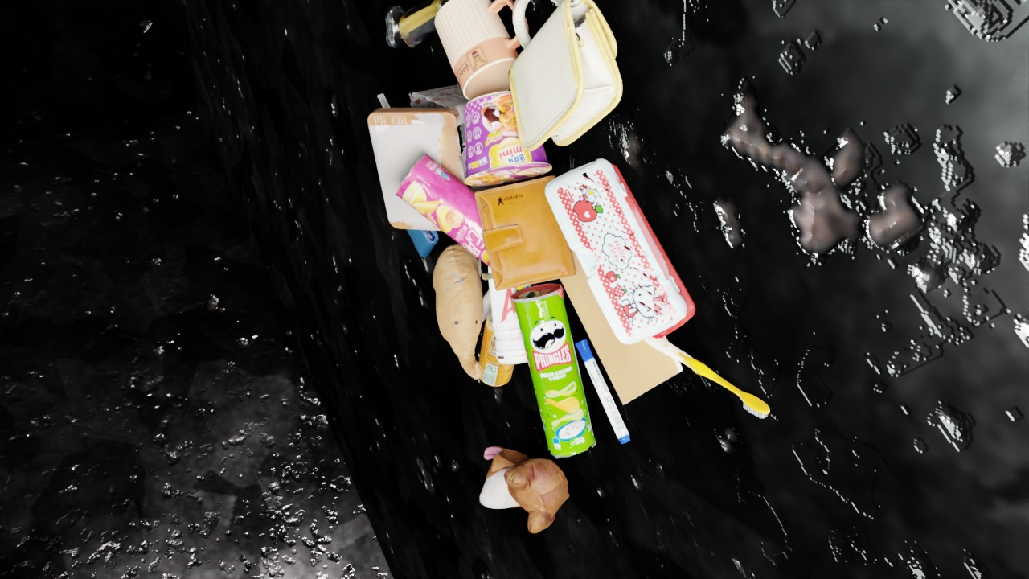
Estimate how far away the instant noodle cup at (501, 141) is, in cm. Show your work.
Edges: (507, 90), (507, 183)
Actual size ≈ 11.6 cm
Apparent size = 183 - 90 = 93 px
Focal length ≈ 740 px
Distance = focal length × actual size / apparent size = 740 × 11.6 / 93 = 92.3 cm
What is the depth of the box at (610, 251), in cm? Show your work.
Edges: (571, 169), (665, 335)
Actual size ≈ 20.7 cm
Apparent size = √((665 - 571)² + (335 - 169)²) = 191 px
Distance = focal length × actual size / apparent size = 740 × 20.7 / 191 = 80.2 cm
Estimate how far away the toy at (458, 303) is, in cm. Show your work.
Edges: (455, 244), (469, 376)
Actual size ≈ 21.0 cm
Apparent size = √((469 - 455)² + (376 - 244)²) = 133 px
Distance = focal length × actual size / apparent size = 740 × 21.0 / 133 = 116.8 cm
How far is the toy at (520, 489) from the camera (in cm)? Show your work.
Edges: (483, 451), (566, 500)
Actual size ≈ 15.9 cm
Apparent size = √((566 - 483)² + (500 - 451)²) = 96 px
Distance = focal length × actual size / apparent size = 740 × 15.9 / 96 = 122.6 cm
